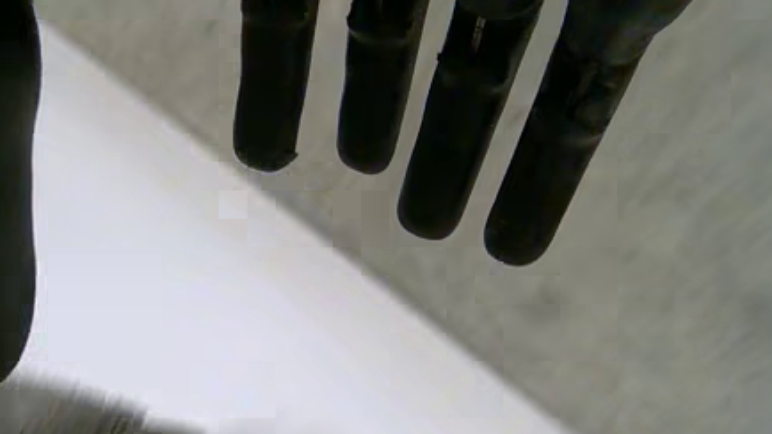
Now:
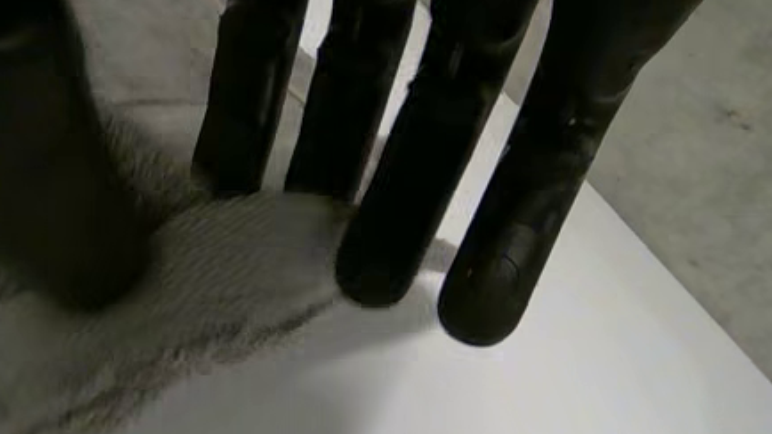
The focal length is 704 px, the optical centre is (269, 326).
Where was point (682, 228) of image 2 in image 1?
out of view
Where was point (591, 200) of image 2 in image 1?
out of view
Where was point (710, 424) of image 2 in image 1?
out of view
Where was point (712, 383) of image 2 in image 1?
out of view
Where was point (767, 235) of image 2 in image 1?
out of view
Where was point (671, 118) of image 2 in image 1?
out of view
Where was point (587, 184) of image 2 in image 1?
out of view
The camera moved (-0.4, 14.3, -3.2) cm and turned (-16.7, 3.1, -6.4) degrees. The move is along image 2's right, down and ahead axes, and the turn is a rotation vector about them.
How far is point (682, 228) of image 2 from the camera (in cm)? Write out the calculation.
In image 1: out of view, so can't triangulate
Estimated depth ≈ 58.6 cm
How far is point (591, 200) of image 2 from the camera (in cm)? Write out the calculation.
In image 1: out of view, so can't triangulate
Estimated depth ≈ 56.2 cm
